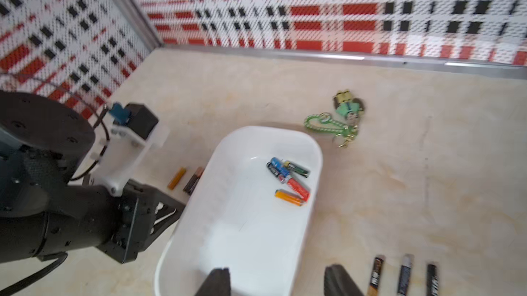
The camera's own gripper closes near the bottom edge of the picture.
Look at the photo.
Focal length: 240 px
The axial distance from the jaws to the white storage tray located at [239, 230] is 21 centimetres.
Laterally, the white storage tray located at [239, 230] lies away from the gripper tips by 5 centimetres left.
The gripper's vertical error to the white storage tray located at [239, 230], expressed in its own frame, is 17 centimetres down.
